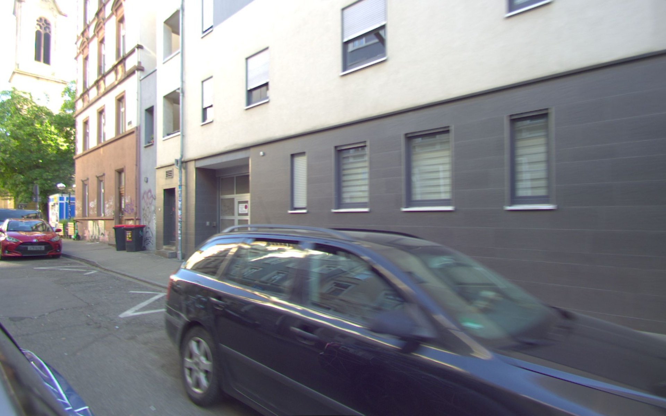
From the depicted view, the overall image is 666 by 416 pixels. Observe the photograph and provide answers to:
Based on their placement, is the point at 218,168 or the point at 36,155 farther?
the point at 36,155

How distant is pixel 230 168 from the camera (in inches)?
452

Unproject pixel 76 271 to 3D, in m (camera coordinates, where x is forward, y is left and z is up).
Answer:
(10.08, 7.32, -1.83)

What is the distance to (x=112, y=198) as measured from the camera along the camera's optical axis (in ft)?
55.9

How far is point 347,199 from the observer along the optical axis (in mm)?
7675

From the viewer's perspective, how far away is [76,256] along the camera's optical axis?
1347 centimetres

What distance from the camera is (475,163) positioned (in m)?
5.53

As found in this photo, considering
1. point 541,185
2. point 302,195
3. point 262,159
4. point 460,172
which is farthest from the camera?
point 262,159

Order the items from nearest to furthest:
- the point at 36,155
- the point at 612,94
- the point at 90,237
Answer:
the point at 612,94, the point at 90,237, the point at 36,155

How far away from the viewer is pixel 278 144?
8697 mm

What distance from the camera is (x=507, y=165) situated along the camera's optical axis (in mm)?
5171

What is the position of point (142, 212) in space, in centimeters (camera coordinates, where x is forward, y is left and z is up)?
(1476, 790, -25)

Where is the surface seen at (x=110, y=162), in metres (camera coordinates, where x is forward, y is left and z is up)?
(17.37, 10.90, 2.17)

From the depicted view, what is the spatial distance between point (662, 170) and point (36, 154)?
37379 mm

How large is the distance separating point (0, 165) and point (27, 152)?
7.91ft

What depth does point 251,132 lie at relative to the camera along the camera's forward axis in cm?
951

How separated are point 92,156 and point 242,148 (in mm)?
14711

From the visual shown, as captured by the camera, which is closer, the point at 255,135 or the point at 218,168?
the point at 255,135

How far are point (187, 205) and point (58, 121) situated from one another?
31.5m

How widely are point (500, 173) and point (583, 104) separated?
1312 mm

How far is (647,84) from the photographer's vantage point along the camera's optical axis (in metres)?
4.15

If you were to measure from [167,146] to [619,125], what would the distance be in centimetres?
1309

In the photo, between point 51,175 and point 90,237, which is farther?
point 51,175
